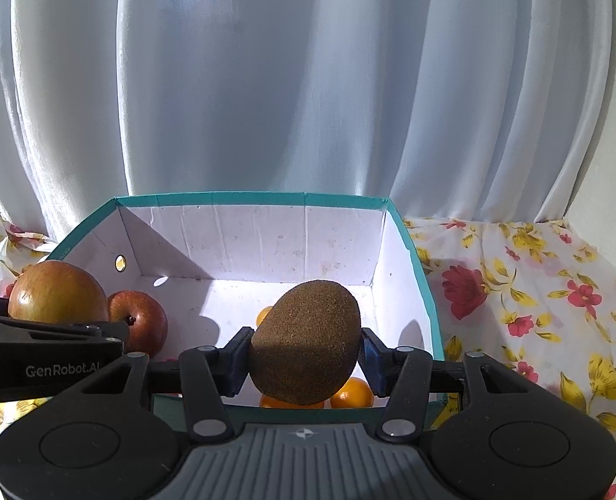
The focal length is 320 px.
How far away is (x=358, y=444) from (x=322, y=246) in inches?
10.63

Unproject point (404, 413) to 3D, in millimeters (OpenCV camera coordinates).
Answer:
(21, 35, 60)

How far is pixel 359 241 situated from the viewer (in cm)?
31.2

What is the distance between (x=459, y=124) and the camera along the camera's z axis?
362 mm

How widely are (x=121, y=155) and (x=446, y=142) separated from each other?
41.5cm

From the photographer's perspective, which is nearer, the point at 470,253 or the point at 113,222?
the point at 113,222

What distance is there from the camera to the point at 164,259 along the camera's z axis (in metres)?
0.339

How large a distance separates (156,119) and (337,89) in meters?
0.208

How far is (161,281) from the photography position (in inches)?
13.61

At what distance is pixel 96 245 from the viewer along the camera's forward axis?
0.894ft

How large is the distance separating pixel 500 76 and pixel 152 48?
1.352ft

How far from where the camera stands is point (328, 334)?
0.385 feet

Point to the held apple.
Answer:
(58, 292)

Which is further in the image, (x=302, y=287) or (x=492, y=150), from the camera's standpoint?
(x=492, y=150)

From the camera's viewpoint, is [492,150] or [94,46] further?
[492,150]

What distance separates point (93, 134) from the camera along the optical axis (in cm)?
30.9

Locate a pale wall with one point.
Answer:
[610, 183]

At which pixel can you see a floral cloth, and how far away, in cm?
(537, 294), 32.6 cm

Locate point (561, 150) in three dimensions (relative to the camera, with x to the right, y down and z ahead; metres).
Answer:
(0.431, -0.172, 0.398)

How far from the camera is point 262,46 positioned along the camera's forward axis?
295 millimetres

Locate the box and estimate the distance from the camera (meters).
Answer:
(257, 198), 0.293 meters

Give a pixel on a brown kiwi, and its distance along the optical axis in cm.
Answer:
(305, 341), 11.4 cm
